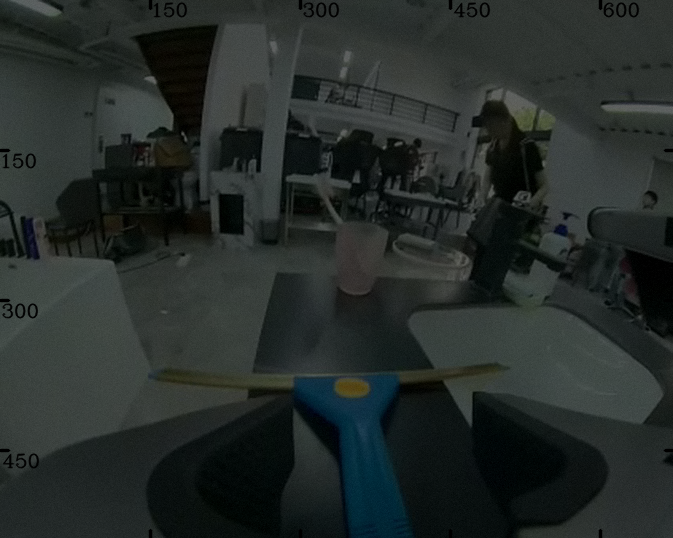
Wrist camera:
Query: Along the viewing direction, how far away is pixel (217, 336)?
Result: It's about 152 centimetres away.
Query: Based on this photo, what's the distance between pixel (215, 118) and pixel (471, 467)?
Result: approx 409 centimetres
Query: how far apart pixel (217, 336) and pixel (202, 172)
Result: It comes to 262 centimetres.
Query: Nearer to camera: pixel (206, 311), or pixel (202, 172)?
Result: The closer one is pixel (206, 311).
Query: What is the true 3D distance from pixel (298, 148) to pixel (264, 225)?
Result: 113 centimetres or so.
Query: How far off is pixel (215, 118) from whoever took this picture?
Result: 303 centimetres, roughly.
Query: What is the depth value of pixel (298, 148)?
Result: 316 centimetres.
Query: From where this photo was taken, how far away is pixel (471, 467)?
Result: It's roughly 13 centimetres from the lens.
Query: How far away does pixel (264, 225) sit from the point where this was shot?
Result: 309 centimetres from the camera.
